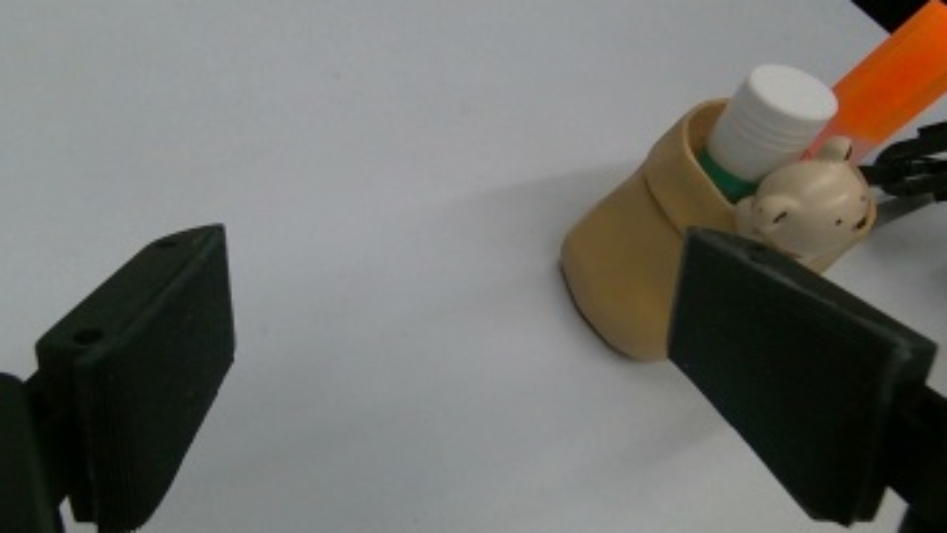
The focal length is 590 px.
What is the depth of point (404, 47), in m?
0.308
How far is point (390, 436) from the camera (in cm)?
19.3
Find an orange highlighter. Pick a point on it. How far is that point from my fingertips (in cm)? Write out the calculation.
Where the fingertips would meet: pixel (466, 266), depth ≈ 11.2 cm
Orange highlighter: pixel (937, 50), depth ≈ 17.9 cm
Ahead = object depth − fingertip depth = 17.9 − 11.2 = 6.7 cm
Right of the fingertips ≈ 15.0 cm
Down from the fingertips ≈ -6.5 cm
Straight-line distance = √(ahead² + right² + down²) = √(6.7² + 15.0² + (-6.5)²) = 17.7 cm
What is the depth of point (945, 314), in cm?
29.9
